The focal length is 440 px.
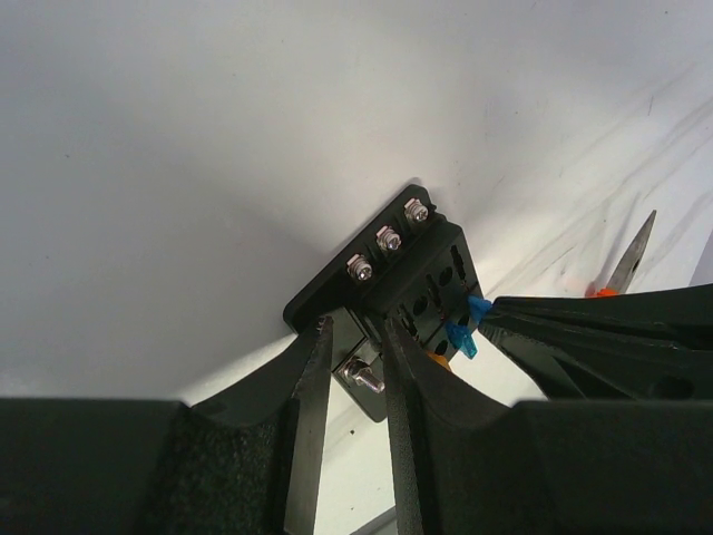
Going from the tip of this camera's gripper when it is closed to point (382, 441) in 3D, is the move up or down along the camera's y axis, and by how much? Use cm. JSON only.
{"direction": "down", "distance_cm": 6.6}

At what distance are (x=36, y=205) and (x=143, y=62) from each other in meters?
0.038

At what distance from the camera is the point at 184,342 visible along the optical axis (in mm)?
122

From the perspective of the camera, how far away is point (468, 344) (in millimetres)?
178

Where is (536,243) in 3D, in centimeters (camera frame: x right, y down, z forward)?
(9.9, -1.4, 23.8)

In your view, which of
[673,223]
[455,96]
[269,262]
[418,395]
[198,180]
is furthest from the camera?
[673,223]

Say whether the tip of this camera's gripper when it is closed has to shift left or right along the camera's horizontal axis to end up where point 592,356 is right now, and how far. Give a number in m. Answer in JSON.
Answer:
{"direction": "right", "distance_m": 0.078}

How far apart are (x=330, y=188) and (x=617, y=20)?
0.185 metres

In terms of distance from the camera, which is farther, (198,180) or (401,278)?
(401,278)

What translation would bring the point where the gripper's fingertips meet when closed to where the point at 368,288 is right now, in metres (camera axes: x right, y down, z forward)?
(0.010, -0.012, 0.002)

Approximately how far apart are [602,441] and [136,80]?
105mm

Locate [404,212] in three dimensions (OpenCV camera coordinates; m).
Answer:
(0.017, -0.020, 0.155)

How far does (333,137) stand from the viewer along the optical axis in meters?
0.131

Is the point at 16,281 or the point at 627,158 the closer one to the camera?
the point at 16,281

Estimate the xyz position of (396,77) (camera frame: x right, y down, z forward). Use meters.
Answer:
(0.013, -0.061, 0.138)

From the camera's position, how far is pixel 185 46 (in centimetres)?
9.7

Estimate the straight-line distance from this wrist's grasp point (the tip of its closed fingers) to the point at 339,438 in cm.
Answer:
6.6

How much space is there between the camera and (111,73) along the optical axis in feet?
0.297

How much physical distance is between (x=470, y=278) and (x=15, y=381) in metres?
0.146

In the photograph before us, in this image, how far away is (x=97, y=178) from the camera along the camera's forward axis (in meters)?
0.095

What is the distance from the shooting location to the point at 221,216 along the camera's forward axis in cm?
11.6

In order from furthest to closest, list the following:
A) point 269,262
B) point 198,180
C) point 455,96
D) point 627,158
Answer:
point 627,158
point 455,96
point 269,262
point 198,180

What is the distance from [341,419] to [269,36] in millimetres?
144

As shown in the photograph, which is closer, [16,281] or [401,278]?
[16,281]

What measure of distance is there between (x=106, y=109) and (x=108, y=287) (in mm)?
41

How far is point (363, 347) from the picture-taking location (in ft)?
0.546

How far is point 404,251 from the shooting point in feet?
0.513
